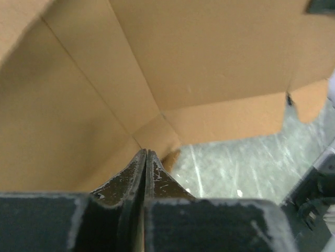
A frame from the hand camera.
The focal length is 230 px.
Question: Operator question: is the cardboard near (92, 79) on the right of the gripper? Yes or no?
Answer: no

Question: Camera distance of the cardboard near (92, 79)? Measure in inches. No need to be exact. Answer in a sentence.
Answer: The cardboard near (92, 79) has a depth from the camera of 10 inches.

